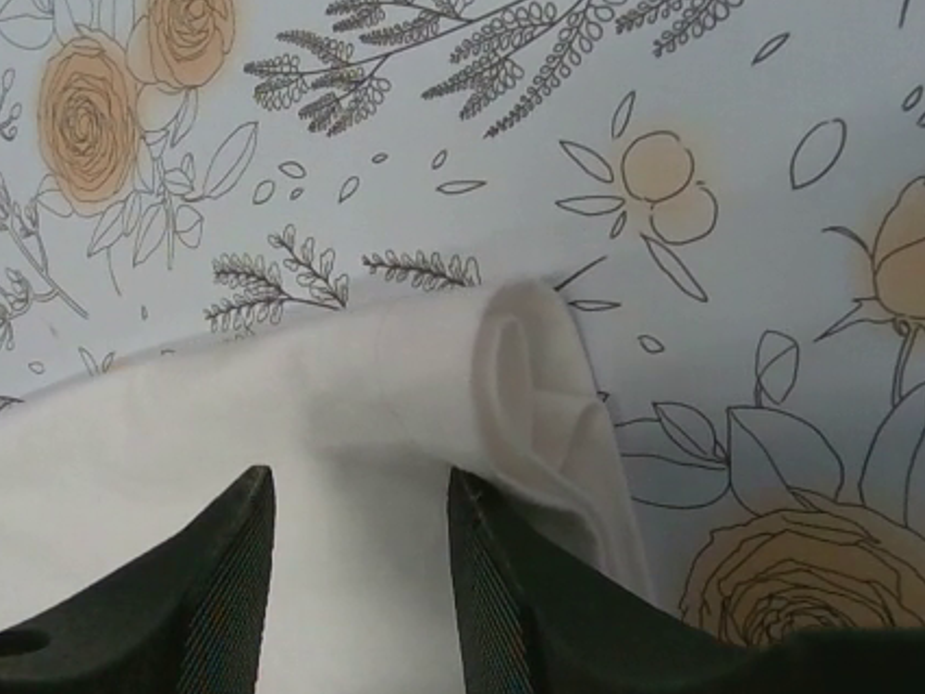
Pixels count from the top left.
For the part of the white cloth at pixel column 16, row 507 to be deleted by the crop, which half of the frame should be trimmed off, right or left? left
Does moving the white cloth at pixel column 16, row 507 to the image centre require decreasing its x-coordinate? no
